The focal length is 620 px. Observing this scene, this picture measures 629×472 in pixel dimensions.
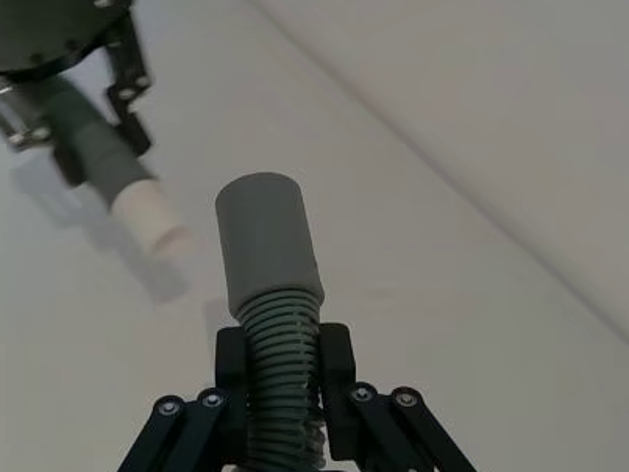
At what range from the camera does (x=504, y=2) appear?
1.584 ft

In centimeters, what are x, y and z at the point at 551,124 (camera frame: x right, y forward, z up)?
(18.3, 49.2, 8.7)

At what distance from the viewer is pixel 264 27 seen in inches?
23.89

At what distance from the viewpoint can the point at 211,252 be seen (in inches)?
14.93

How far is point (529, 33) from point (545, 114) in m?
0.06

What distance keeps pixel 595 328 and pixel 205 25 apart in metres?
0.42

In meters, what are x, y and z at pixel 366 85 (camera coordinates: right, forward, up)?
(0.050, 0.611, 0.150)

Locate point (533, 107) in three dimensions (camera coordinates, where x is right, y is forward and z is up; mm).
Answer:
(172, 499, 102)

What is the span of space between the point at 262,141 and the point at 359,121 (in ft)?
0.34

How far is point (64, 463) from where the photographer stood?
0.869ft

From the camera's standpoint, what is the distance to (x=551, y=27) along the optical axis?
0.46m

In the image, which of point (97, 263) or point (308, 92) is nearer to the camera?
point (97, 263)

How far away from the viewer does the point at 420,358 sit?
1.283ft

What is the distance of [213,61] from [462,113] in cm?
22.6

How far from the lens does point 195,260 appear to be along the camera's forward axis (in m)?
0.37

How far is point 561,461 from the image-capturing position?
0.38 metres

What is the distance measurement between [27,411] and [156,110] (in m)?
0.27

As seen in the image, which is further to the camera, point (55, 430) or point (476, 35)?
point (476, 35)

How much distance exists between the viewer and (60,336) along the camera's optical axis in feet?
1.02

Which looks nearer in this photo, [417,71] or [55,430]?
[55,430]

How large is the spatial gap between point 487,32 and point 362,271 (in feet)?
0.76
